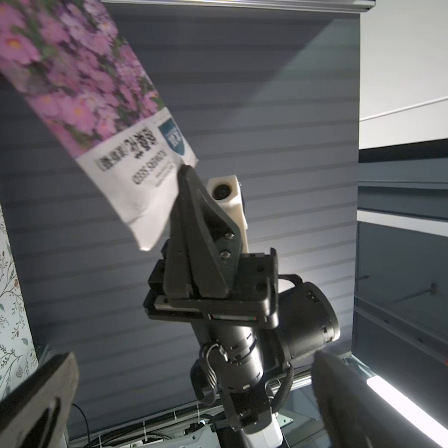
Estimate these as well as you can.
1. Please give the three-axis offset from the jaws to the pink seed packet. Report lengths in centimeters.
Left 5 centimetres; up 10 centimetres; forward 6 centimetres.
